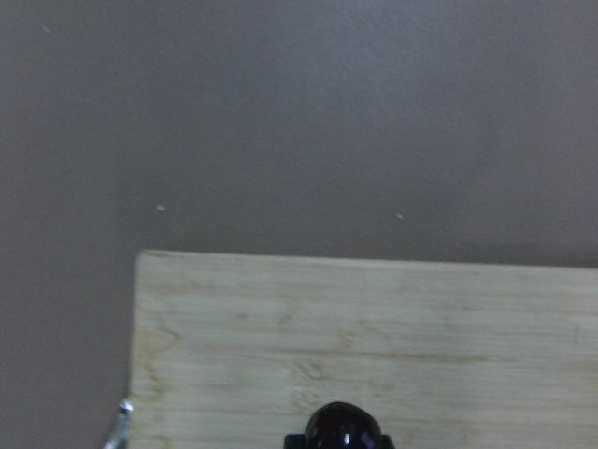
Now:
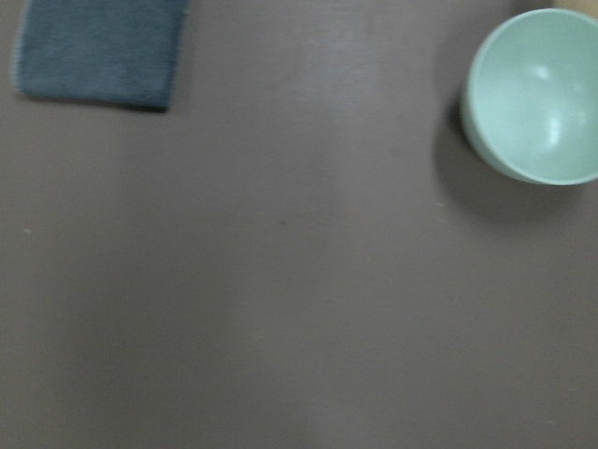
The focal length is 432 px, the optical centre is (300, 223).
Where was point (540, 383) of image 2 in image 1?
out of view
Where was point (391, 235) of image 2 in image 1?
out of view
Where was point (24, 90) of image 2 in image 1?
out of view
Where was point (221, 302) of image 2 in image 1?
out of view
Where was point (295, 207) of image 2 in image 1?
out of view
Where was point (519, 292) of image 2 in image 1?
out of view
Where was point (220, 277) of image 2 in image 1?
out of view
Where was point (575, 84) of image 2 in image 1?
out of view
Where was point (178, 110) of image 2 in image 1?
out of view
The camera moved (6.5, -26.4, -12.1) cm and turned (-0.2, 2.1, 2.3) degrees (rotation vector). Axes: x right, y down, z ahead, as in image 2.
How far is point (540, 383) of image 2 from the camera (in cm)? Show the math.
In image 1: out of view, so can't triangulate
Depth by eye ~ 35.0 cm
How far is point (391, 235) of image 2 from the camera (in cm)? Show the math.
In image 1: out of view, so can't triangulate
Depth by eye ~ 35.5 cm
